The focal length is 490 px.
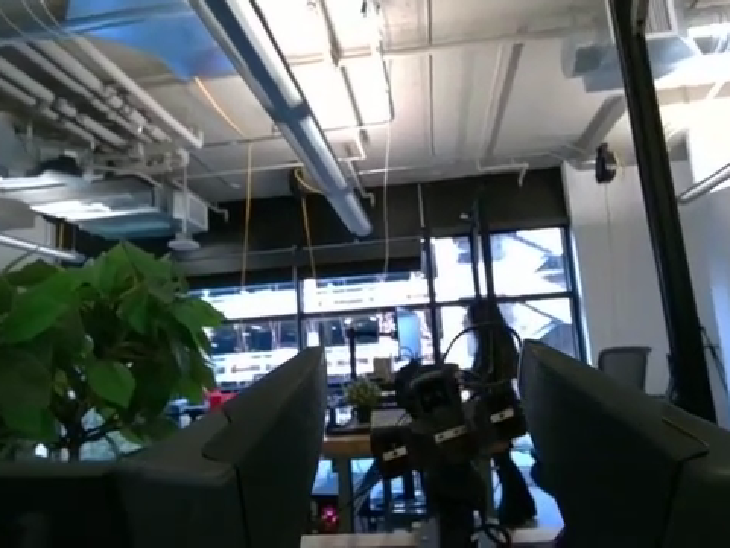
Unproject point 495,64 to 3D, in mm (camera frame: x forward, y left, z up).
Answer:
(3623, -962, 1546)

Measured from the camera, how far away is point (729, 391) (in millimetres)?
4172

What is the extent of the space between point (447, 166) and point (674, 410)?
5.171m

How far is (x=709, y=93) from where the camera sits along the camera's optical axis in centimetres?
399.3

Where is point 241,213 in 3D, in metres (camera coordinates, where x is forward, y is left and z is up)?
(5.510, 1.376, 0.667)

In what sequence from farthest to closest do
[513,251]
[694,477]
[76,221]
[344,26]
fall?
[513,251] → [76,221] → [344,26] → [694,477]

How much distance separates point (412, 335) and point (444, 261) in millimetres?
867

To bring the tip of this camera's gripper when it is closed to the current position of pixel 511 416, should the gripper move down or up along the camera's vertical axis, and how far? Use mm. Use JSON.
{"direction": "down", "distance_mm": 160}

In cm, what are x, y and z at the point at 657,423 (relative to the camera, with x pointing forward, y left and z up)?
(6.6, -4.0, -2.1)

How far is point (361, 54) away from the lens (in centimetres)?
339.8

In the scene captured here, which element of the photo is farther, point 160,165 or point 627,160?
point 627,160

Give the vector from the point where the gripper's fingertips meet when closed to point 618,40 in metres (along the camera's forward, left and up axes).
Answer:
(0.730, -0.425, 0.424)

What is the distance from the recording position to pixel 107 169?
13.120ft

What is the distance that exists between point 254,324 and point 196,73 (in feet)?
9.385

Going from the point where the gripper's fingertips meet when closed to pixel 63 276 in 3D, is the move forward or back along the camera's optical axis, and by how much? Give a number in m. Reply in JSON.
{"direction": "forward", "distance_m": 0.233}

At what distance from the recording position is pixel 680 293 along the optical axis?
728mm

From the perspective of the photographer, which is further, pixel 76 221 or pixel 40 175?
pixel 76 221

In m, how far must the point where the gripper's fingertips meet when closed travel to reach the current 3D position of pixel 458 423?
0.535

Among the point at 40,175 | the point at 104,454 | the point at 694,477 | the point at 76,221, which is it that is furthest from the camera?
the point at 76,221

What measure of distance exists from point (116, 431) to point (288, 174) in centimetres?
472.5

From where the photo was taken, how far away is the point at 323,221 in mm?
5404

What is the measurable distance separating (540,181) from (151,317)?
545.3 centimetres

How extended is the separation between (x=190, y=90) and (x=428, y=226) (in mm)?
2751

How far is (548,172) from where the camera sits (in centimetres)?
532.4

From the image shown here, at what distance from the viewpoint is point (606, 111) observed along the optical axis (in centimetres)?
435.2

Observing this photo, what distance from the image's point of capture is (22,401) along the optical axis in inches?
11.25
